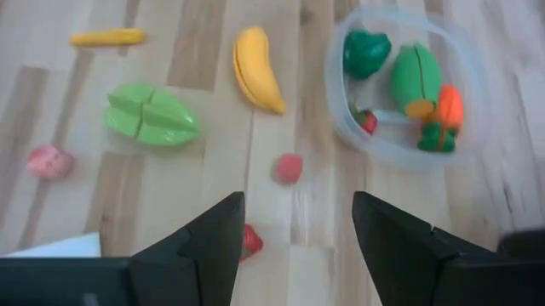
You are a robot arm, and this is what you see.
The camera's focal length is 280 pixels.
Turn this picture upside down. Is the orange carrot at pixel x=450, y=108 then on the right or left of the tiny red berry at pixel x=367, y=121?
Left.
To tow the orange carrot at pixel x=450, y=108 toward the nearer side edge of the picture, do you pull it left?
No.
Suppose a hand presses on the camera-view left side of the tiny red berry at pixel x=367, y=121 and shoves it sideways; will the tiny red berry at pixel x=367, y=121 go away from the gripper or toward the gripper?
Away from the gripper.
